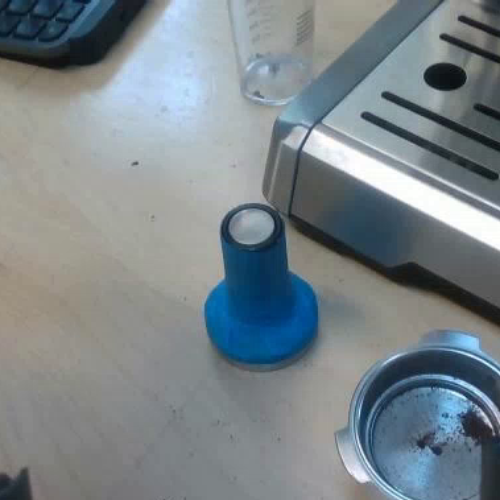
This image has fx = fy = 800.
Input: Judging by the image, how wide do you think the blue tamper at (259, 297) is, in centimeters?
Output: roughly 4.2 centimeters
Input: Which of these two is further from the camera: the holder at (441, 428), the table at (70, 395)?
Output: The table is deeper.
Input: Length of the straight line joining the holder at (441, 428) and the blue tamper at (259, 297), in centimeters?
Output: Best guess: 9.1 centimeters.
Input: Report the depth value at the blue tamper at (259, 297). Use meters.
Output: 0.329 meters from the camera.
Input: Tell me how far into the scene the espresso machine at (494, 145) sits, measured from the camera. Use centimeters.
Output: 34.3 centimeters, roughly.
